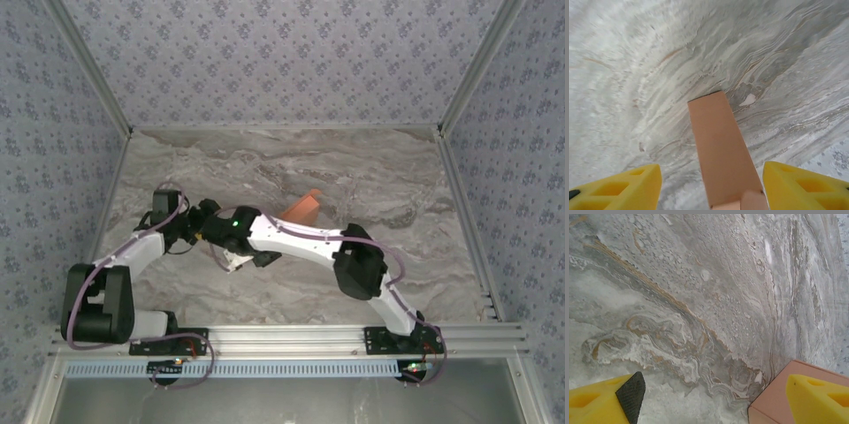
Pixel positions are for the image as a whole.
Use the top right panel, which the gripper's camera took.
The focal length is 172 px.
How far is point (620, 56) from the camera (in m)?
0.125
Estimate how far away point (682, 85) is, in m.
0.163
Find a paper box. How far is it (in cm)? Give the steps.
Pixel: (720, 148)
Edges: (700, 161), (746, 149)
Apparent size = √((746 - 700)² + (161 - 149)²) = 48 px
True size ≈ 3.9 cm
Depth = focal length · true size / apparent size = 172 · 3.9 / 48 = 14.0 cm
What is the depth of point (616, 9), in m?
0.103
